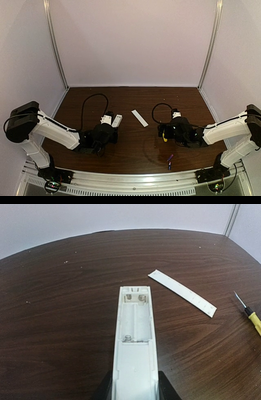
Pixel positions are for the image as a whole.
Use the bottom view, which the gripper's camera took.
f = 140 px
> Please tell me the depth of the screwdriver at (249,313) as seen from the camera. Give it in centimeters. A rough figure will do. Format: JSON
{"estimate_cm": 21}
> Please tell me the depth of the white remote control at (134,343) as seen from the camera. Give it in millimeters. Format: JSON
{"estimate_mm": 93}
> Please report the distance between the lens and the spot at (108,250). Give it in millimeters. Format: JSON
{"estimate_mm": 343}
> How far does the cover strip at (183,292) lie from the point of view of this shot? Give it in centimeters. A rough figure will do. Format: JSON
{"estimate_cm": 25}
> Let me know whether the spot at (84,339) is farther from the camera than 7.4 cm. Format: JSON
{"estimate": true}
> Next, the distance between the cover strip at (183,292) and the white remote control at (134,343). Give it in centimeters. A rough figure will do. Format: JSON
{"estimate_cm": 19}
